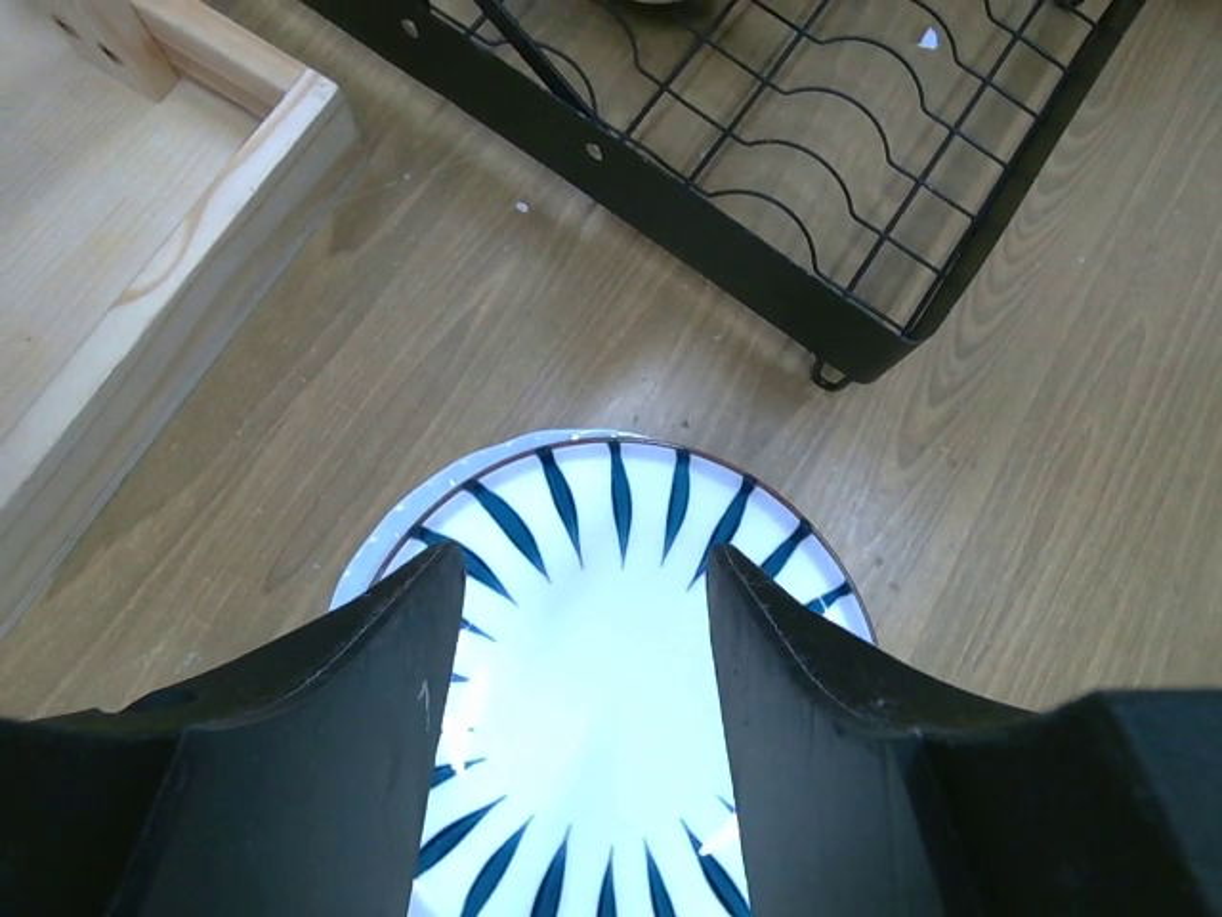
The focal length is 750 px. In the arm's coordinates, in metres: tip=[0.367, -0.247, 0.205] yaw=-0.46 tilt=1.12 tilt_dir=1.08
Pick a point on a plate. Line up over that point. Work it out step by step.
Plate: at (583, 793)
Where the gripper would land: (571, 607)
Gap right in the image ~ 0.006 m
Gap up in the image ~ -0.068 m
Image right, in the arm's axes = (cos(yaw), sin(yaw)) = (cos(-0.46), sin(-0.46)) = (0.896, -0.444)
Image up, in the arm's axes = (-sin(yaw), cos(yaw)) = (0.444, 0.896)
Move = gap right * image right + gap up * image up = 0.006 * (0.896, -0.444) + (-0.068) * (0.444, 0.896) = (-0.025, -0.064) m
Target = tip + move = (0.367, -0.247) + (-0.025, -0.064) = (0.342, -0.311) m
Length of the move = sqrt((-0.025)**2 + (-0.064)**2) = 0.069 m
Lined up before the move (within 0.02 m)? 0.069 >= 0.02, so no
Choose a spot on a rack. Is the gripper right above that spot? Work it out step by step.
Rack: at (833, 153)
Where the gripper would land: (571, 607)
Gap right in the image ~ 0.131 m
Gap up in the image ~ 0.233 m
Image right, in the arm's axes = (cos(yaw), sin(yaw)) = (cos(-0.46), sin(-0.46)) = (0.896, -0.444)
Image up, in the arm's axes = (-sin(yaw), cos(yaw)) = (0.444, 0.896)
Move = gap right * image right + gap up * image up = 0.131 * (0.896, -0.444) + 0.233 * (0.444, 0.896) = (0.221, 0.151) m
Target = tip + move = (0.367, -0.247) + (0.221, 0.151) = (0.588, -0.096) m
Length of the move = sqrt(0.221**2 + 0.151**2) = 0.268 m
Lined up (within 0.02 m)? 0.268 >= 0.02, so no
